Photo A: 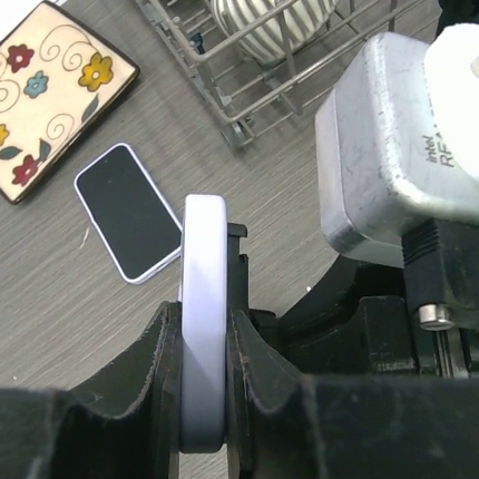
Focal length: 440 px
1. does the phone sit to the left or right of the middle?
Left.
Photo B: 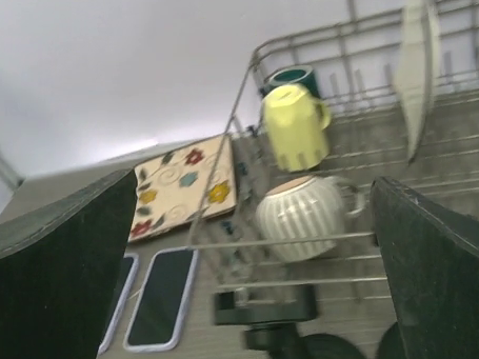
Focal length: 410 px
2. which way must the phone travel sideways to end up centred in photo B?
Right.
